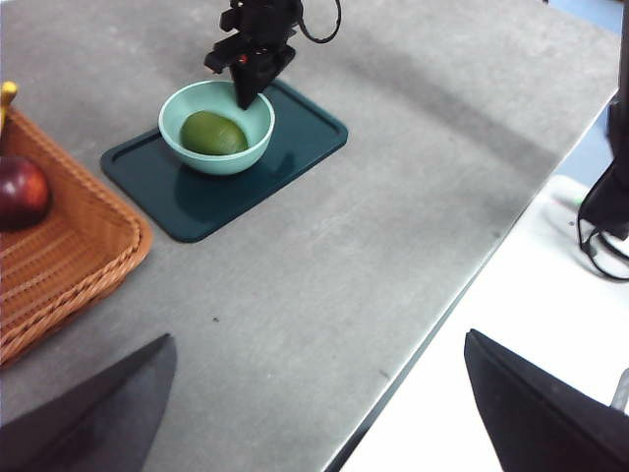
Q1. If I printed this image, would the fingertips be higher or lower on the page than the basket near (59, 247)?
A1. lower

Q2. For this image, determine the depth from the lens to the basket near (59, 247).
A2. 425 mm

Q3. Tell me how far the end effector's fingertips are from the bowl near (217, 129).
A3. 407 mm

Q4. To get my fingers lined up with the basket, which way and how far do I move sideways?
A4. left by 249 mm

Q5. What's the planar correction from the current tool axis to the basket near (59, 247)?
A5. left by 249 mm / down by 87 mm

